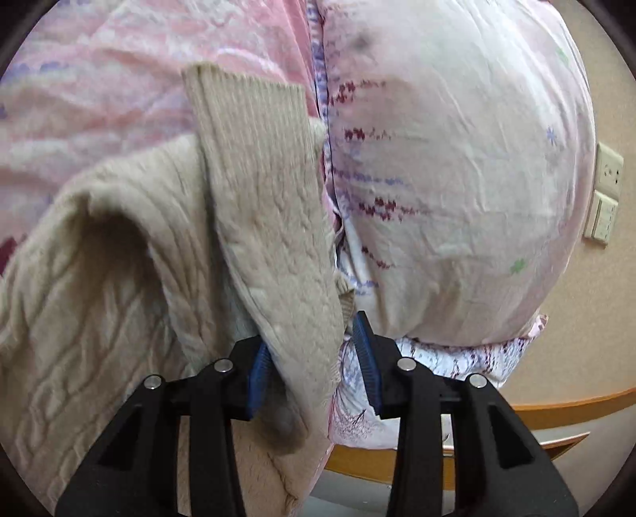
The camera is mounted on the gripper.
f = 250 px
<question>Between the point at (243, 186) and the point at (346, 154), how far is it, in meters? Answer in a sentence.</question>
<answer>The distance from the point at (346, 154) to the point at (243, 186) is 0.128 m.</answer>
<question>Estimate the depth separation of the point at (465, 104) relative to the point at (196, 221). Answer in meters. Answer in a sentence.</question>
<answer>The distance from the camera to the point at (465, 104) exceeds that to the point at (196, 221) by 0.049 m.</answer>
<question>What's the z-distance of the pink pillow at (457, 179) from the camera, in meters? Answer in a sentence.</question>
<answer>From the look of it, the pink pillow at (457, 179) is 0.156 m from the camera.</answer>
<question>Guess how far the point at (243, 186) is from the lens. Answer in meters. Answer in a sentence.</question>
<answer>The range from the camera to the point at (243, 186) is 0.090 m.</answer>
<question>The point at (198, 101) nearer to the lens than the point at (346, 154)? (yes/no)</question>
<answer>yes</answer>
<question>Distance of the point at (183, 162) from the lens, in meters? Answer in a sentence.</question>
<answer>From the viewpoint of this photo, the point at (183, 162) is 0.069 m away.</answer>
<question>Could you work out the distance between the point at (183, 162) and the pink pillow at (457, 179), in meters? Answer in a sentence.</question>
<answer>A straight line from the point at (183, 162) to the pink pillow at (457, 179) would be 0.178 m long.</answer>
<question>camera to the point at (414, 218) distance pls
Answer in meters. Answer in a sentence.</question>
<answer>The range from the camera to the point at (414, 218) is 0.189 m.</answer>
